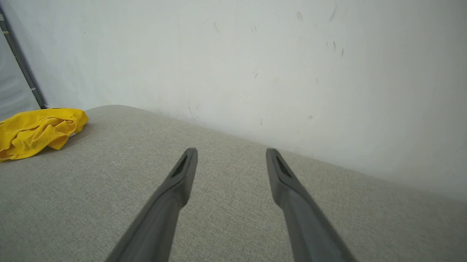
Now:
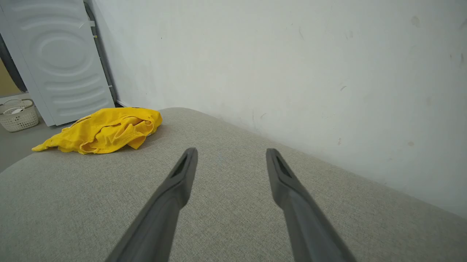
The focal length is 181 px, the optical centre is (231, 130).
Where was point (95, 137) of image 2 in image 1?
[11, 143]
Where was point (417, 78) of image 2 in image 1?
[306, 63]
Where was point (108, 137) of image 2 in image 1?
[26, 141]
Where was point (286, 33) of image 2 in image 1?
[205, 27]
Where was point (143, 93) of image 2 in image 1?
[73, 93]
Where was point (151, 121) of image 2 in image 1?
[74, 120]
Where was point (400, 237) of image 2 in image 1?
hidden
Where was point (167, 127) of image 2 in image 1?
[94, 125]
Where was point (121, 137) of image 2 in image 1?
[39, 139]
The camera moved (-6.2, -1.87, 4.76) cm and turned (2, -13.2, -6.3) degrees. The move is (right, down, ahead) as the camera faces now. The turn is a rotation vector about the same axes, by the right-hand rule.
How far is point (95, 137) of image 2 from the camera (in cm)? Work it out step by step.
Match in image 1: (11, 143)
Lens distortion: too large to triangulate
Depth by eye ≈ 37.4 cm
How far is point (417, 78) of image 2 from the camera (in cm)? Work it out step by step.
Match in image 1: (306, 63)
Lens distortion: too large to triangulate
Depth by eye ≈ 29.4 cm
